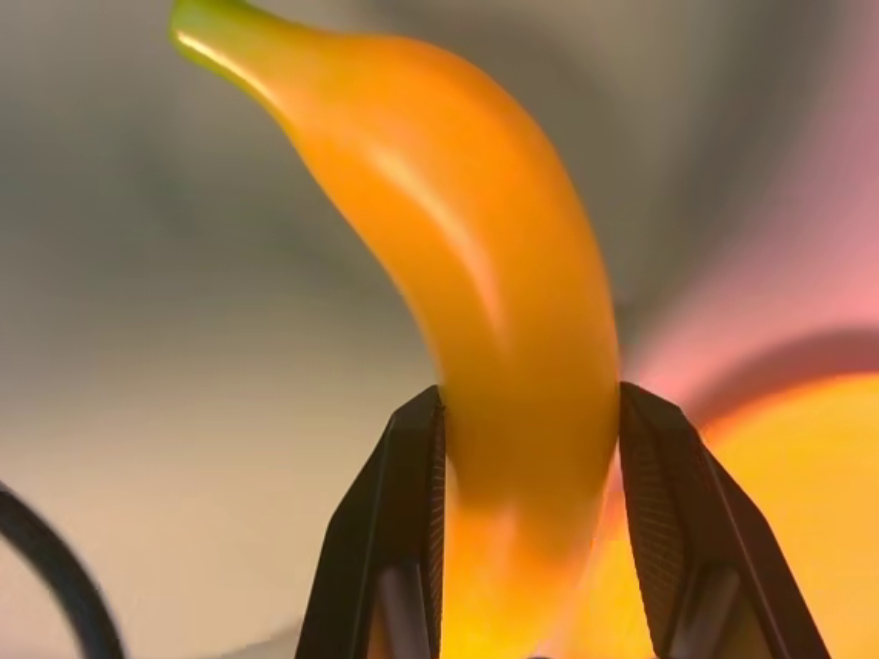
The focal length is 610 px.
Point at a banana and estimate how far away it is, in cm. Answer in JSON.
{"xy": [446, 177], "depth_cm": 9.8}
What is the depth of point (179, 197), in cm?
14.9
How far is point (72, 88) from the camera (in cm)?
13.7
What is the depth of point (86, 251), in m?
0.15
